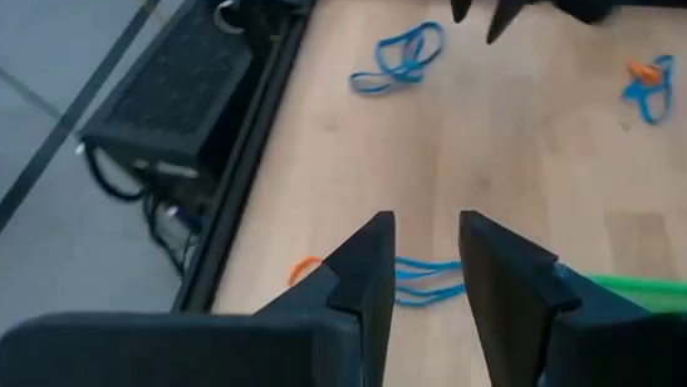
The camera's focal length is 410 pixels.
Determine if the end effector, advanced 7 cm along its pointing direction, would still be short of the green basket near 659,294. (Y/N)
Y
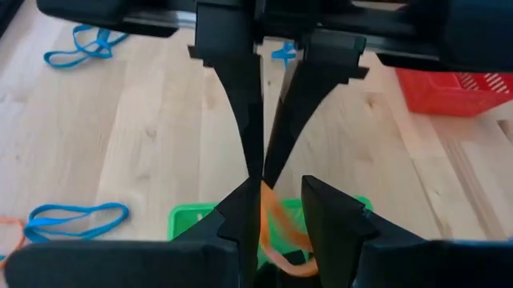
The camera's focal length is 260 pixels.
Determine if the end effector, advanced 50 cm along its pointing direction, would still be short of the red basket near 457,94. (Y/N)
N
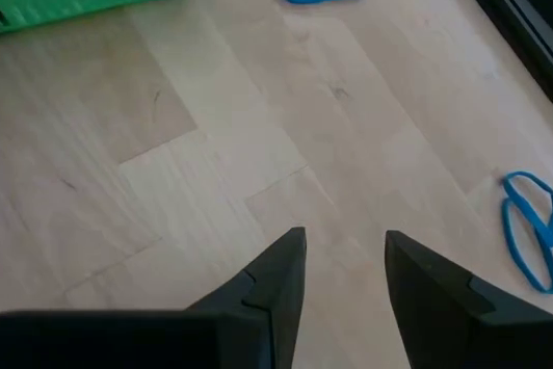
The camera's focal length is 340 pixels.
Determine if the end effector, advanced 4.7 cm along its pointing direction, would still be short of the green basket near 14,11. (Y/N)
Y
